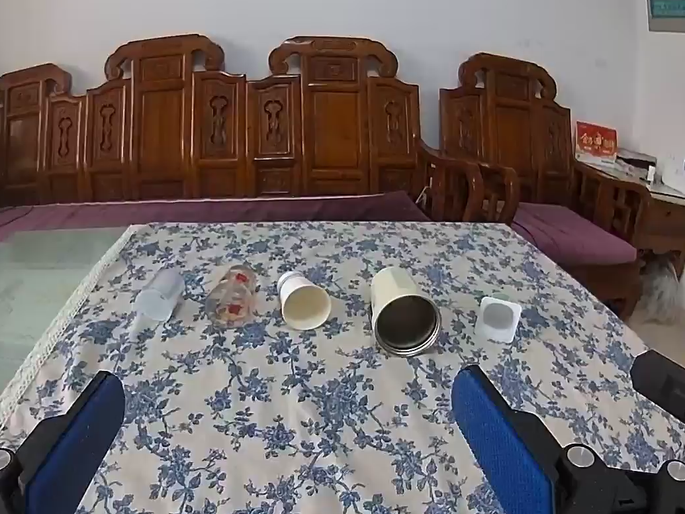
(1) After rotating this photo by 180 degrees, is the frosted plastic cup located at (159, 296) to the right or left of the white paper cup located at (306, 305)?
Solution: right
(2) If someone said the white paper cup located at (306, 305) is to the right of the frosted plastic cup located at (159, 296) in this photo, would they be right?
Solution: yes
